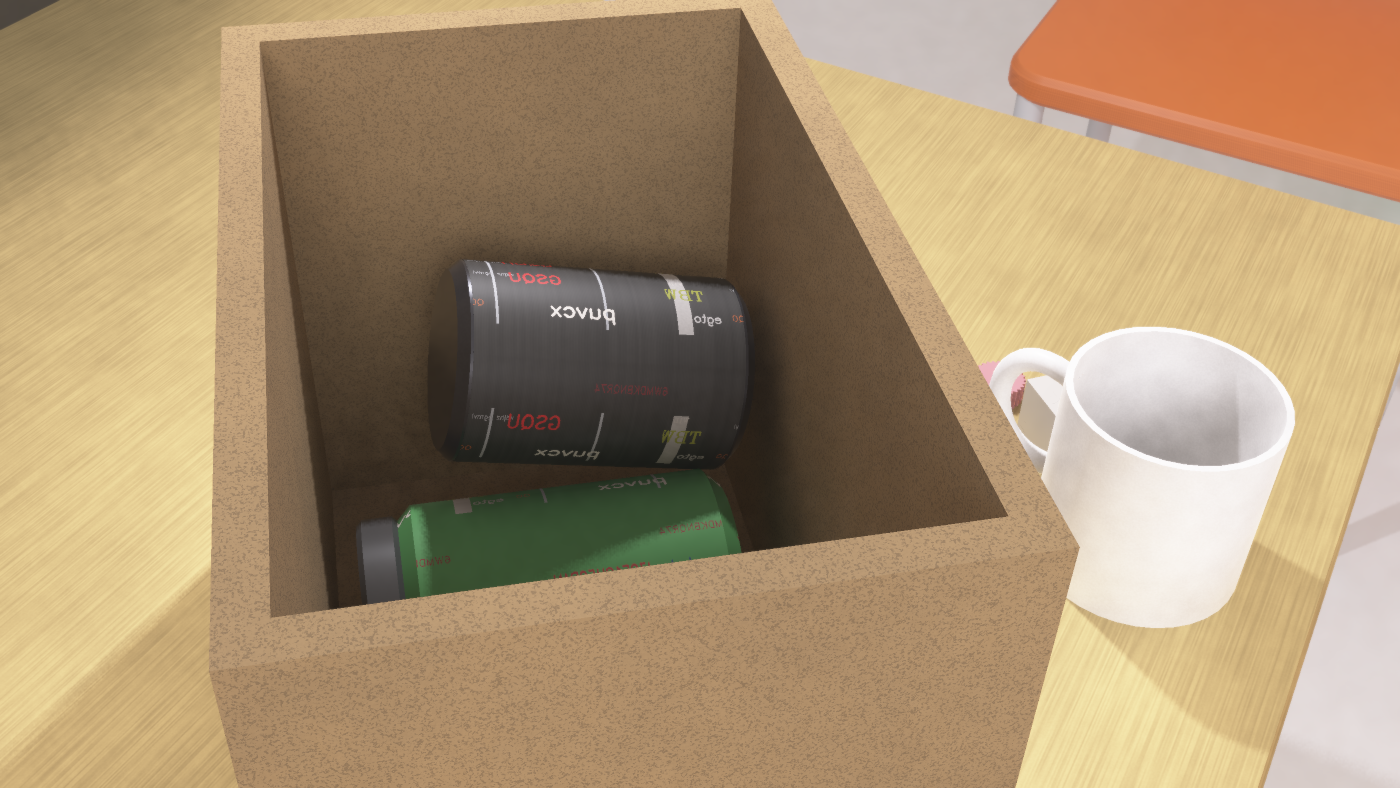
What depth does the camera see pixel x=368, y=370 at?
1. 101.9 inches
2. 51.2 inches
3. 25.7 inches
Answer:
3
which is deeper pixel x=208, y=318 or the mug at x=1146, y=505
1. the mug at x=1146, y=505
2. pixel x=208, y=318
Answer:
2
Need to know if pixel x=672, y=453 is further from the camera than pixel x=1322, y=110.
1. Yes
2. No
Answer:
2
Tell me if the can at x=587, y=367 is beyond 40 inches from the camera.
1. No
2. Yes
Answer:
1
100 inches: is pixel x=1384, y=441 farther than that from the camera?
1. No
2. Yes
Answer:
1
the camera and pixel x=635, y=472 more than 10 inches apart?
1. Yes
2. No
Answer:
1
